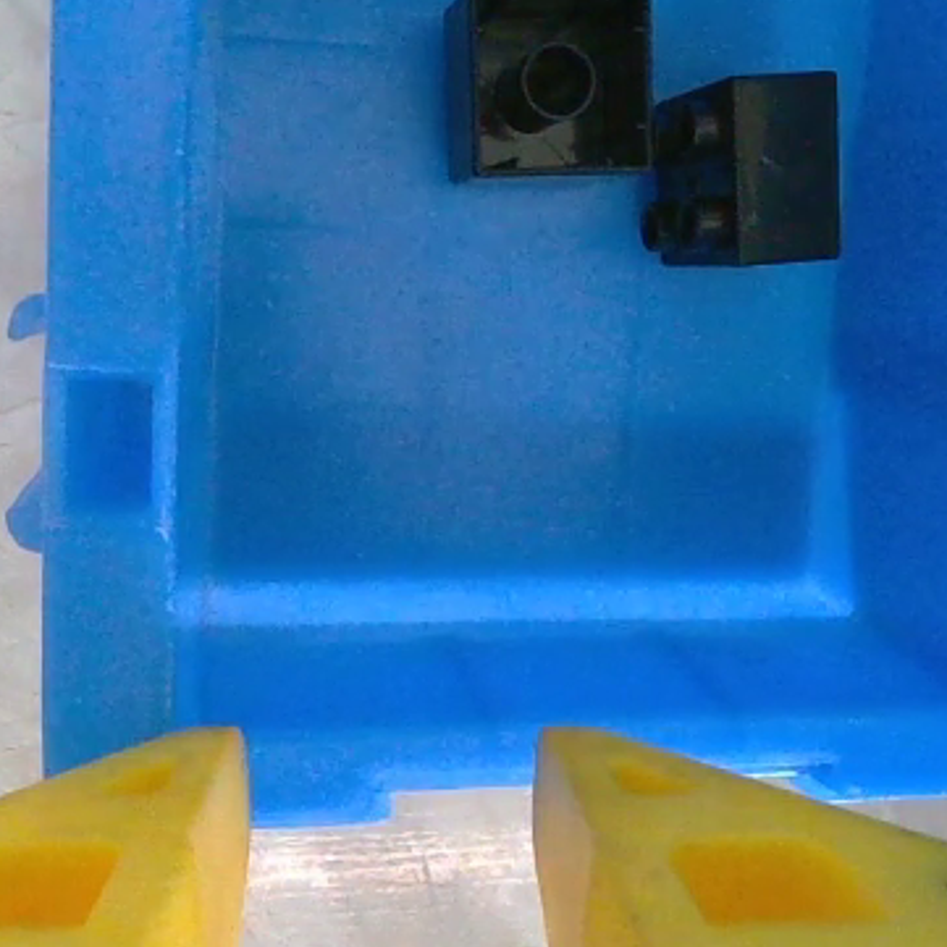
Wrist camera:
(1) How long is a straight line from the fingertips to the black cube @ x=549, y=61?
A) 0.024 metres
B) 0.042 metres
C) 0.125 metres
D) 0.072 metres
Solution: C)
